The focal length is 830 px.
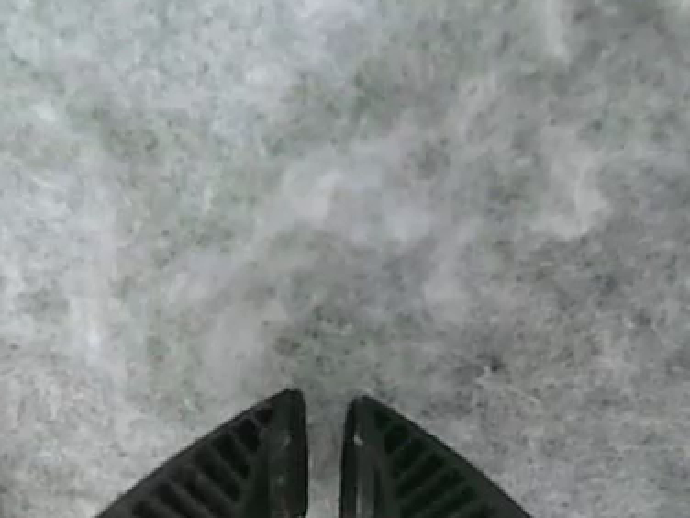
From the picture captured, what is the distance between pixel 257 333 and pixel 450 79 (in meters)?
0.05

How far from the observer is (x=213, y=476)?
108 mm

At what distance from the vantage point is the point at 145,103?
0.12 meters

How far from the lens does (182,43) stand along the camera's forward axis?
0.12 m

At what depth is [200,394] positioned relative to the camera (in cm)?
12.8

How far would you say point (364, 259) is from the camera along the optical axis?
12.2 cm

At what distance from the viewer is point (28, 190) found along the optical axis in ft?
0.40

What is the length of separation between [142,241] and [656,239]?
0.07 meters

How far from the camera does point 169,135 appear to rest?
119 mm

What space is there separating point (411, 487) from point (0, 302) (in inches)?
2.66

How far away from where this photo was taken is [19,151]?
0.12 m

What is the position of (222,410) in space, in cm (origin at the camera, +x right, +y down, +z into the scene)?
(-1.9, 2.3, 12.8)

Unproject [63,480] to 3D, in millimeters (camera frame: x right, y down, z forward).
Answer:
(-45, 35, 132)

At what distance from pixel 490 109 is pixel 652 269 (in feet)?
0.11

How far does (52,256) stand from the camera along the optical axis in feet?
0.41

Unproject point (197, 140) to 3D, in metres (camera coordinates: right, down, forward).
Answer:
(-0.021, -0.017, 0.119)

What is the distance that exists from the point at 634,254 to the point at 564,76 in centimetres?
2.7

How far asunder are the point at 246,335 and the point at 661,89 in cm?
6.8
